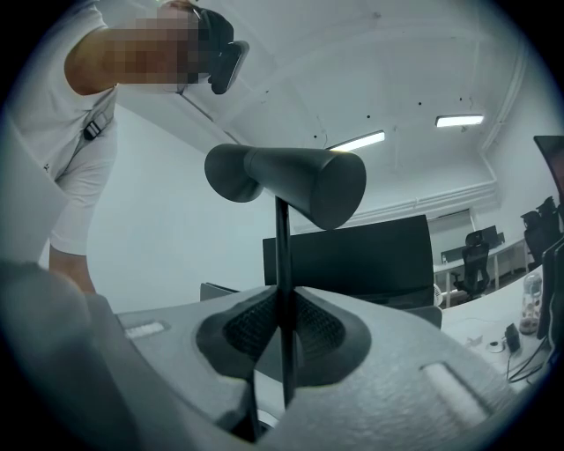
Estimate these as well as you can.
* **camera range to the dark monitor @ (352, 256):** 0.4 m
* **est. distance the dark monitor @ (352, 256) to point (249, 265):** 1.7 m
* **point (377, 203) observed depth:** 2.7 m
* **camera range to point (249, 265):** 1.8 m
